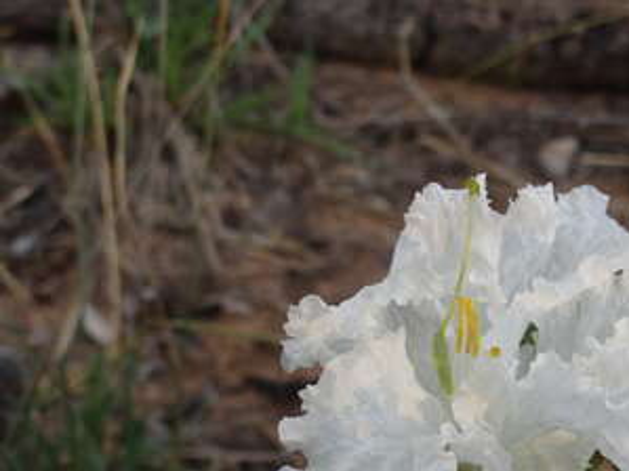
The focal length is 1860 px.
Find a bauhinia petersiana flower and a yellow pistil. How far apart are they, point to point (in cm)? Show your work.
Bauhinia petersiana flower: pixel (508, 385), depth ≈ 27.4 cm
Yellow pistil: pixel (459, 308), depth ≈ 28.1 cm
Difference in the image plane ≈ 1.4 cm
Depth difference = 28.1 - 27.4 = 0.7 cm
Distance = √(difference in the image plane² + depth difference²) = √(1.4² + 0.7²) = 1.6 cm
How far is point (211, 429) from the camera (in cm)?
45.1
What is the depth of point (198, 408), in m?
0.46
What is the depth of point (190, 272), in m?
0.50
